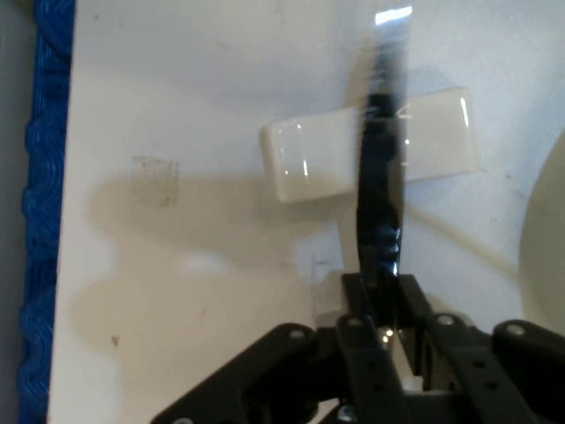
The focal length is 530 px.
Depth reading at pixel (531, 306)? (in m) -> 0.214 m
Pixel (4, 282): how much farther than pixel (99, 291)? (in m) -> 0.218 m
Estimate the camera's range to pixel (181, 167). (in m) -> 0.218 m
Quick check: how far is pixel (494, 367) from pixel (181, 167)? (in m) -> 0.147 m
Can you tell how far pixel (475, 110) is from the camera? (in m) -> 0.208 m
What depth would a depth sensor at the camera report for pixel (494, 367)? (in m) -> 0.107 m
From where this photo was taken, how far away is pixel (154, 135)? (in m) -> 0.217 m
